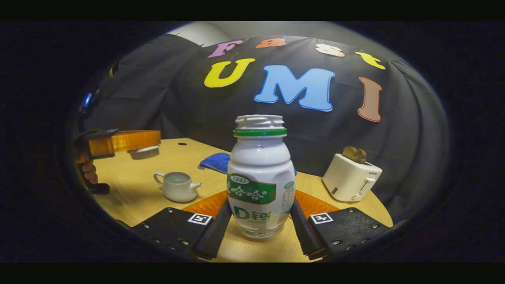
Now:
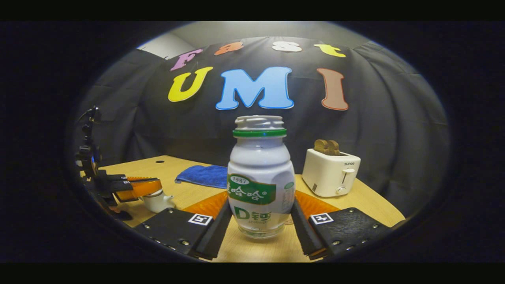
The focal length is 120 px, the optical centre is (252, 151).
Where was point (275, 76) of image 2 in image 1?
[318, 77]
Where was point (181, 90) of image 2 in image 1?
[219, 77]
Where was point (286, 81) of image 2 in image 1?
[328, 85]
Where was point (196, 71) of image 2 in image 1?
[237, 61]
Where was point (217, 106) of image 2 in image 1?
[256, 98]
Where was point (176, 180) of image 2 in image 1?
[200, 166]
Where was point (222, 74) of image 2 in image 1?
[265, 67]
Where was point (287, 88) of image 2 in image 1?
[328, 91]
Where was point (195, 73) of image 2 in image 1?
[236, 62]
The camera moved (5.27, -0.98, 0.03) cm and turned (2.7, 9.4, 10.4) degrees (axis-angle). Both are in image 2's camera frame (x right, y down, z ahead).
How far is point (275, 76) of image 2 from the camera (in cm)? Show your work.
In image 1: (318, 77)
Lens distortion: too large to triangulate
Estimated depth ≈ 42.6 cm
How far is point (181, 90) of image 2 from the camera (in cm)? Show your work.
In image 1: (219, 77)
Lens distortion: too large to triangulate
Estimated depth ≈ 53.1 cm
